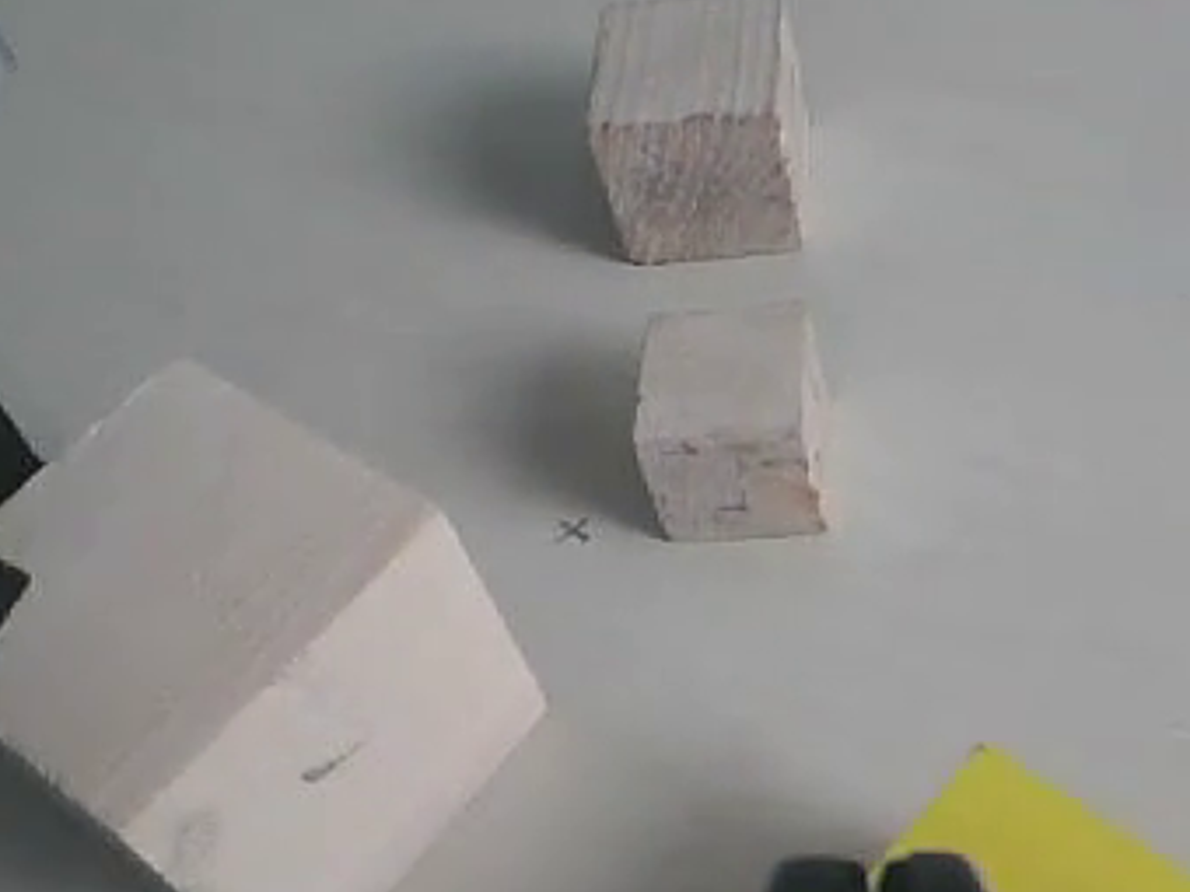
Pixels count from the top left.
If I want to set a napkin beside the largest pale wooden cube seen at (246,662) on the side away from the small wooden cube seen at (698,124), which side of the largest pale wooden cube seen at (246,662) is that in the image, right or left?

left

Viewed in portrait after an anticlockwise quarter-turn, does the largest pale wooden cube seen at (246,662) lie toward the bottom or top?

bottom

